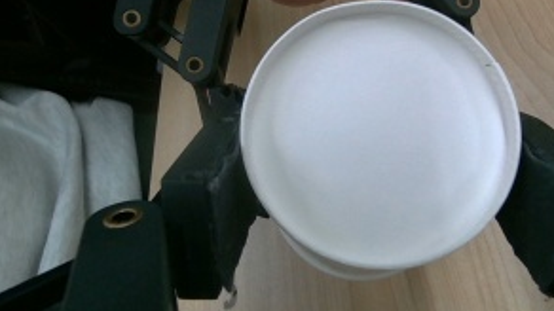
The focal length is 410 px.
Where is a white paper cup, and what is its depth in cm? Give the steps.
Pixel: (380, 139)
Opposite edges: (319, 12), (441, 256)
Size in pixels = √((441 − 319)² + (256 − 12)²) = 273 px
Real size ≈ 5.3 cm
Distance from the camera = focal length × real size / size in pixels = 410 × 5.3 / 273 = 8.0 cm
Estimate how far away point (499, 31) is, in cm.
25.4
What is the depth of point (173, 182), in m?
0.068
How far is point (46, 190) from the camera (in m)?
0.260
